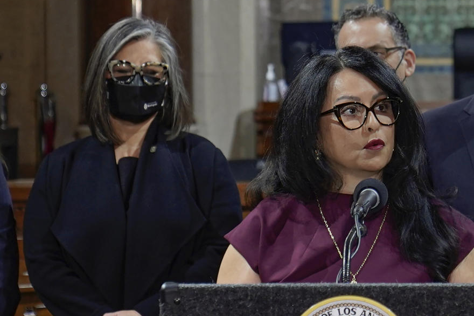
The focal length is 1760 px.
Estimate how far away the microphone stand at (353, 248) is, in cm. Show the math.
Opposite edges: (361, 215), (342, 283)
Real size across the line of sight ≈ 11.3 cm
Size in pixels = √((361 - 342)² + (283 - 215)²) = 71 px
Distance = focal length · real size / size in pixels = 1760 · 11.3 / 71 = 280.1 cm
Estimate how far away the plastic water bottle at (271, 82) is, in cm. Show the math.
Opposite edges: (271, 63), (270, 102)
Real size across the line of sight ≈ 32.2 cm
Size in pixels = √((271 - 270)² + (102 - 63)²) = 39 px
Distance = focal length · real size / size in pixels = 1760 · 32.2 / 39 = 1453.1 cm
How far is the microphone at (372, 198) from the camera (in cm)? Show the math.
Opposite edges: (364, 179), (364, 218)
Real size across the line of sight ≈ 6.4 cm
Size in pixels = 218 - 179 = 39 px
Distance = focal length · real size / size in pixels = 1760 · 6.4 / 39 = 288.8 cm
